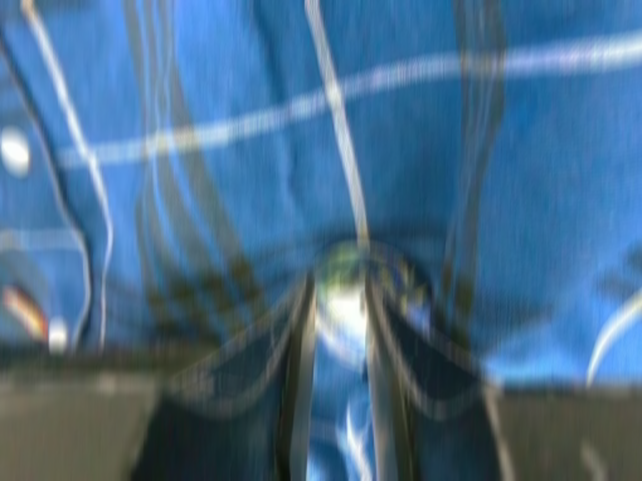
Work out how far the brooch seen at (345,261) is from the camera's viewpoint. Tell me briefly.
Estimated at 0.134 m.
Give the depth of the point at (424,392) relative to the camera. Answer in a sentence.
That's 0.071 m.
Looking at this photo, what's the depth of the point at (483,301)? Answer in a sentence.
The depth is 0.100 m.
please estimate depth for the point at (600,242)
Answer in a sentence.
That's 0.082 m.
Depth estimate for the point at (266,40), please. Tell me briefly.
Looks like 0.113 m.
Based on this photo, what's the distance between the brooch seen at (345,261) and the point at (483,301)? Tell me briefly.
Straight line: 0.044 m.
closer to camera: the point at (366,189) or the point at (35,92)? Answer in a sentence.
The point at (366,189) is nearer.
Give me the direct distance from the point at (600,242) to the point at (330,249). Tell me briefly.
~0.072 m
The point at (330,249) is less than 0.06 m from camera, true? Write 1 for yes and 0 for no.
0
